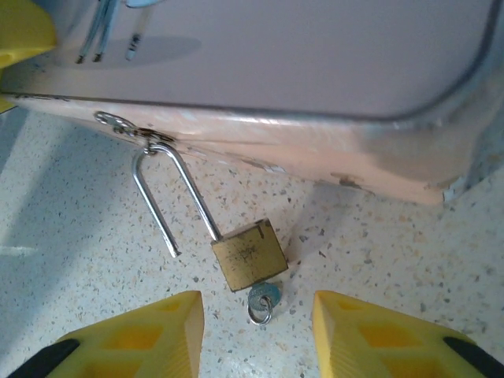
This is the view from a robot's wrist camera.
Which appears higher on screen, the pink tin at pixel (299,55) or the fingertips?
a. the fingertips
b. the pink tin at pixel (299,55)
b
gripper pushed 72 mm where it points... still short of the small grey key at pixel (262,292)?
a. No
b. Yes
a
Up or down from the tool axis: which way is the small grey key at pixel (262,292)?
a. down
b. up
a
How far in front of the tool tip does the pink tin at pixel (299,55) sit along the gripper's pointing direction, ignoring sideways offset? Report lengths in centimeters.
1.1 cm
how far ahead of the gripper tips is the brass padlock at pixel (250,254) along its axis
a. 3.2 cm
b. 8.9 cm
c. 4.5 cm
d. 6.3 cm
c
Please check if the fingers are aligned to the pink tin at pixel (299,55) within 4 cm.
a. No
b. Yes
a
